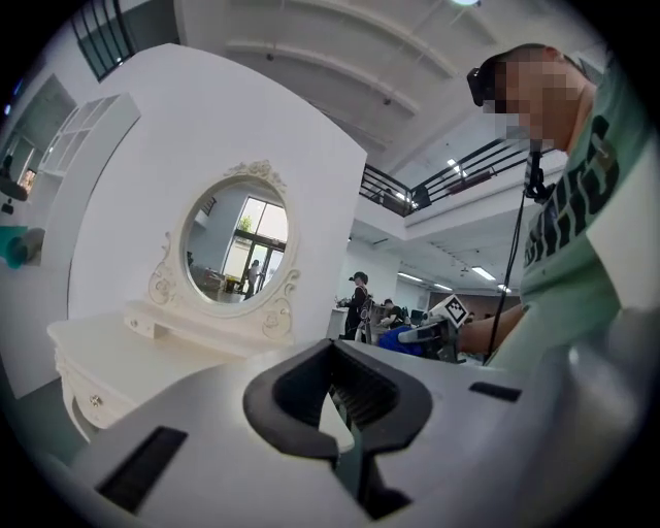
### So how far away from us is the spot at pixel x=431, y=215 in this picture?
About 231.6 centimetres from the camera.

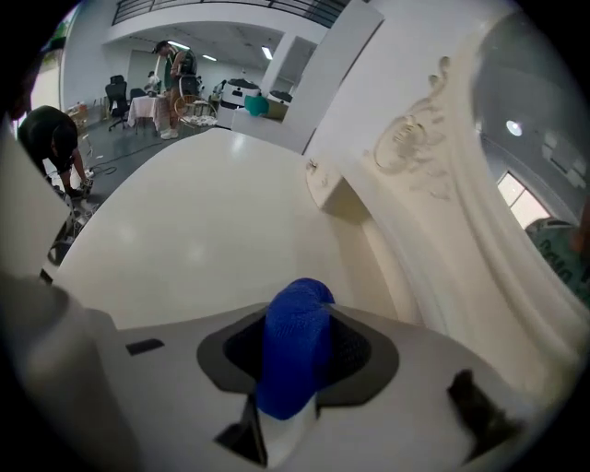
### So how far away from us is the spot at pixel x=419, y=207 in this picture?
About 16.8 centimetres from the camera.

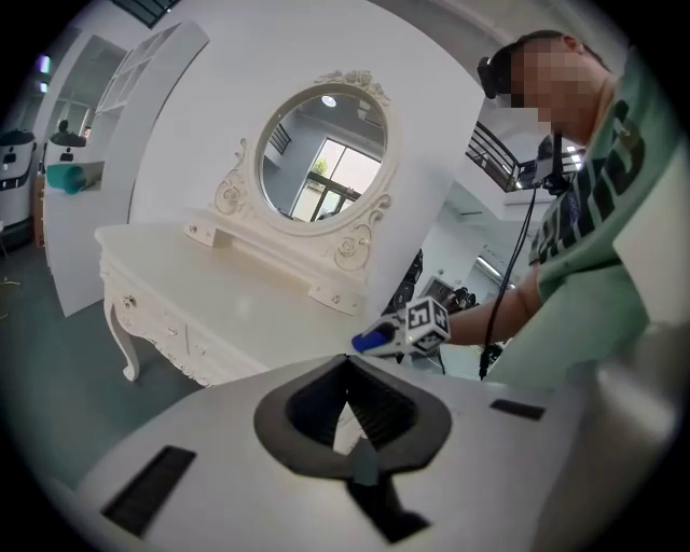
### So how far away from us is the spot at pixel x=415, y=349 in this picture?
About 29.1 centimetres from the camera.

